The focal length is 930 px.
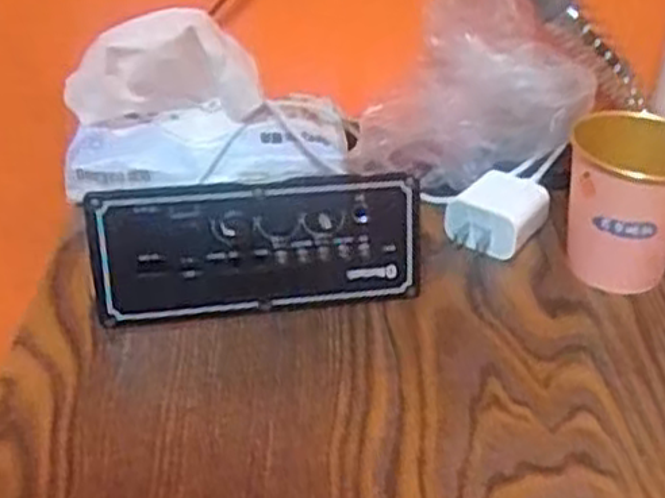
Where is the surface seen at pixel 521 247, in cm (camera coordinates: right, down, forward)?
(9.7, -0.1, 47.9)

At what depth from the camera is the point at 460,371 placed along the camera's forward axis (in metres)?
0.412

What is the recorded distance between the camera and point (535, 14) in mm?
487

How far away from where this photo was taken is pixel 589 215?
438 millimetres

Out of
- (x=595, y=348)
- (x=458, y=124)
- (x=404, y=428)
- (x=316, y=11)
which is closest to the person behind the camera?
(x=404, y=428)

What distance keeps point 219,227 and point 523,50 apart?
19.9cm

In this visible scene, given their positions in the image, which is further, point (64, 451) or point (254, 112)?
point (254, 112)

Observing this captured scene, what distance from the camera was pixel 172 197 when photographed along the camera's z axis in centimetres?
42.0

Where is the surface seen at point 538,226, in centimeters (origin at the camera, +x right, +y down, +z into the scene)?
(10.8, -1.2, 48.6)

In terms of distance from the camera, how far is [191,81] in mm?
492

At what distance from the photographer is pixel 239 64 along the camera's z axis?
1.564 feet

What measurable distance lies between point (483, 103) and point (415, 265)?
0.110 metres

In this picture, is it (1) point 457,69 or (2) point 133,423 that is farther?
(1) point 457,69

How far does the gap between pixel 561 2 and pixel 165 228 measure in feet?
0.760

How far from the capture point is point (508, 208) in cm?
49.9

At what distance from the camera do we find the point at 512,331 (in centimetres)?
43.6

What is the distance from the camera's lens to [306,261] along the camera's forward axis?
0.436 m

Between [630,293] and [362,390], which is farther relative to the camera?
[630,293]

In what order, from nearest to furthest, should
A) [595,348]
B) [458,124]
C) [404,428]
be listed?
1. [404,428]
2. [595,348]
3. [458,124]

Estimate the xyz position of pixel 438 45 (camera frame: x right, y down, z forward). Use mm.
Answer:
(56, -108, 491)

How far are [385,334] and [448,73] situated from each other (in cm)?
15.6

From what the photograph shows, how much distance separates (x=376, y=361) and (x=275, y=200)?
0.283ft
